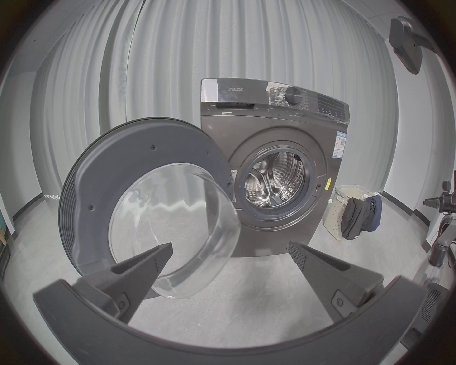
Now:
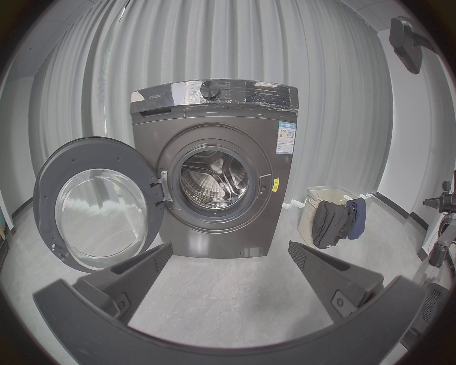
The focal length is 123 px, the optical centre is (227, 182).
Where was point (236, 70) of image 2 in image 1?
[270, 73]
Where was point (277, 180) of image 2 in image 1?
[329, 179]
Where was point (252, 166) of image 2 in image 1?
[315, 167]
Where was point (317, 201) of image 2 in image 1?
[345, 198]
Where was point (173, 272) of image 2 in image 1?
[222, 274]
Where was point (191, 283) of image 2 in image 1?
[243, 283]
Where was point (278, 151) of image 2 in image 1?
[333, 155]
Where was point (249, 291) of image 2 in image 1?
[298, 282]
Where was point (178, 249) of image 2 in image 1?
hidden
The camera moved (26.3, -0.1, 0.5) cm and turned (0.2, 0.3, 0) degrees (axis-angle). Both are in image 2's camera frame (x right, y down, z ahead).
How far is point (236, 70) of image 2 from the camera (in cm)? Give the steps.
In image 1: (270, 73)
Lens distortion: too large to triangulate
Depth by eye ≈ 72.0 cm
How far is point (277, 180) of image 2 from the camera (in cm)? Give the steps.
In image 1: (329, 179)
Lens distortion: too large to triangulate
Depth by eye ≈ 44.5 cm
